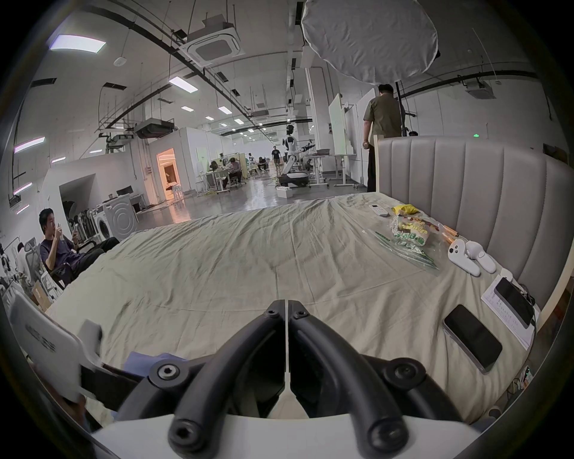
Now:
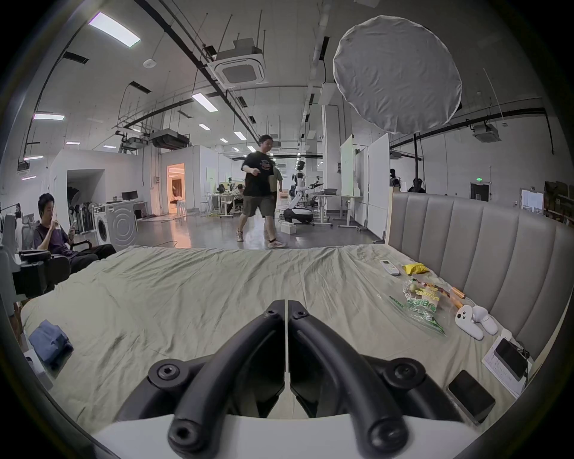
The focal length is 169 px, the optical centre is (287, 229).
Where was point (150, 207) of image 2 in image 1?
[147, 198]
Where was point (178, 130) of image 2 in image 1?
[161, 117]
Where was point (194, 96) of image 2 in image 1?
[171, 81]
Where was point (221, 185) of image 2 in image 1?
[214, 162]
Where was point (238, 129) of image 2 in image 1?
[222, 104]
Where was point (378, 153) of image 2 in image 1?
hidden
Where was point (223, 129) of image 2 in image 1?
[207, 107]
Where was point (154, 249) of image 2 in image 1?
[154, 230]
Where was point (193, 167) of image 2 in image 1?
[183, 150]
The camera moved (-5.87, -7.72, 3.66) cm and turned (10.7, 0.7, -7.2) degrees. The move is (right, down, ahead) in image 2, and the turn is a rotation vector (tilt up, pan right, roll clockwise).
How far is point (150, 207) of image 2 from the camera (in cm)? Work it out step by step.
In image 1: (147, 198)
Lens distortion: too large to triangulate
Depth ~ 535.0 cm
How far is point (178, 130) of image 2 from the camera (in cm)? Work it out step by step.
In image 1: (161, 117)
Lens distortion: too large to triangulate
Depth ~ 505.4 cm
